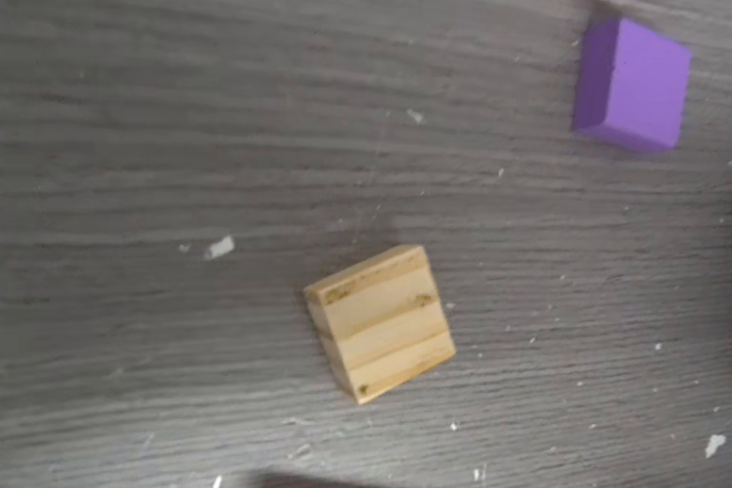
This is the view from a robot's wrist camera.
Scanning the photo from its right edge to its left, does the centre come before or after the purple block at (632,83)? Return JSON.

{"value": "after"}

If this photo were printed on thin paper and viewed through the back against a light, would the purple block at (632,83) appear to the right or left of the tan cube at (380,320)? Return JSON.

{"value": "left"}

